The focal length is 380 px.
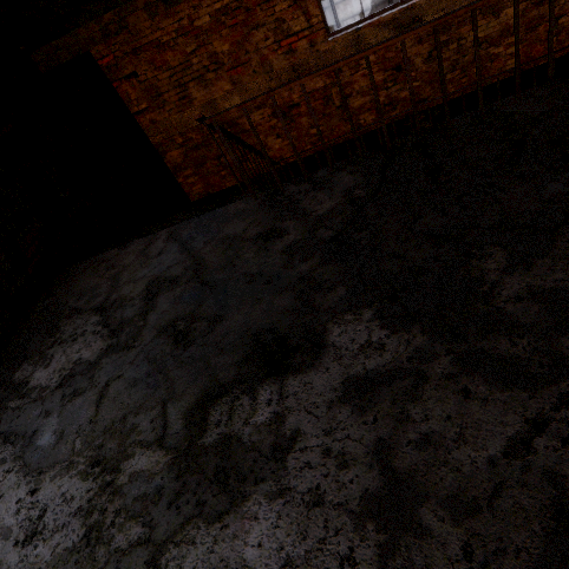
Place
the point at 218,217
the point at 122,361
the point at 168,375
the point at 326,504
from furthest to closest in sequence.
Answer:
the point at 218,217
the point at 122,361
the point at 168,375
the point at 326,504

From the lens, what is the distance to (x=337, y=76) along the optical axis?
267 centimetres

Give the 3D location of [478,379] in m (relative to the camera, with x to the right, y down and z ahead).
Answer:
(0.82, 0.39, 1.60)

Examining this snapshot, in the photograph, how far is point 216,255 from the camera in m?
3.03

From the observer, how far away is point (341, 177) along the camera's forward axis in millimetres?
3088

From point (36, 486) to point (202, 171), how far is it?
6.36 meters

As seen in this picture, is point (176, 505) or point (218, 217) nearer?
point (176, 505)

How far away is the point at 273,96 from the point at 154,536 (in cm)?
275

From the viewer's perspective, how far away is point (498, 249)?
6.49 ft

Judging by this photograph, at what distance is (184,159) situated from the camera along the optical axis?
737 cm

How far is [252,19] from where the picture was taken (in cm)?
573

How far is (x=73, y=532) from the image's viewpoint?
1.91m

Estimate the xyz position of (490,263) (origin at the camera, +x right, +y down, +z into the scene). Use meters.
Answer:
(1.09, -0.12, 1.94)

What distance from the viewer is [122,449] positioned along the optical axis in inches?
83.7

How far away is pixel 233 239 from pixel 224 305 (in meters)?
0.73

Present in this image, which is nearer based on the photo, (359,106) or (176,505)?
(176,505)

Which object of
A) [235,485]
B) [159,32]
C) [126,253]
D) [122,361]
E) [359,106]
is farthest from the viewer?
[359,106]

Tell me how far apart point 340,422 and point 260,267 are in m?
1.29

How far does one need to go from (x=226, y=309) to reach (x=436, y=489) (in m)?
1.57

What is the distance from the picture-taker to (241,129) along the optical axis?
697 centimetres

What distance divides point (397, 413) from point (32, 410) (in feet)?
7.79

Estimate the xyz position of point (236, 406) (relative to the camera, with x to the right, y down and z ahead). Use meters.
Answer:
(-0.24, 0.61, 2.01)

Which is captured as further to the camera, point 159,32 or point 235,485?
point 159,32
